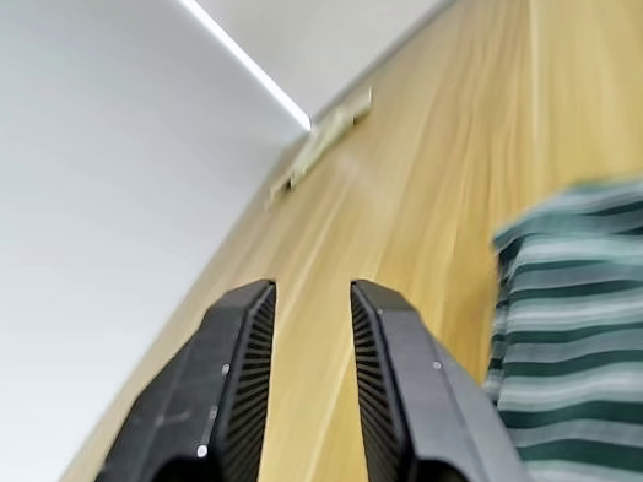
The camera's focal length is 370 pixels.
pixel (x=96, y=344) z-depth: 555 millimetres
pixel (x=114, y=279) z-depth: 602 millimetres
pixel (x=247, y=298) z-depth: 79 millimetres
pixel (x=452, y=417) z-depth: 57 millimetres
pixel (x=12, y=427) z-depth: 457 millimetres
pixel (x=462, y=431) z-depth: 56 millimetres
